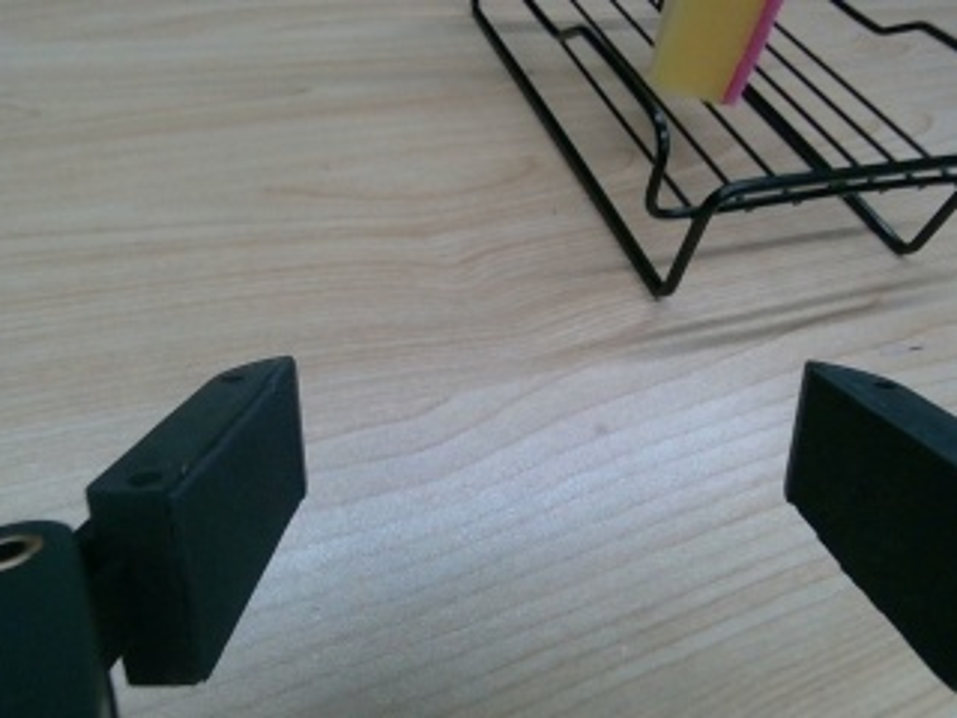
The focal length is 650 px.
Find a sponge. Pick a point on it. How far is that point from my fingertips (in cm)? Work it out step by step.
Where the fingertips would meet: at (540, 402), depth: about 11.4 cm
Sponge: at (707, 46), depth: about 20.4 cm
Forward = object depth - fingertip depth = 20.4 - 11.4 = 9.0 cm
Right of the fingertips: about 6.0 cm
Down from the fingertips: about -10.6 cm
Straight-line distance = sqrt(forward^2 + right^2 + down^2) = sqrt(9.0^2 + 6.0^2 + (-10.6)^2) = 15.1 cm
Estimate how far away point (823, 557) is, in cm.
16.2
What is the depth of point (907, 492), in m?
0.08
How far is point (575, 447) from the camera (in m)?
0.17
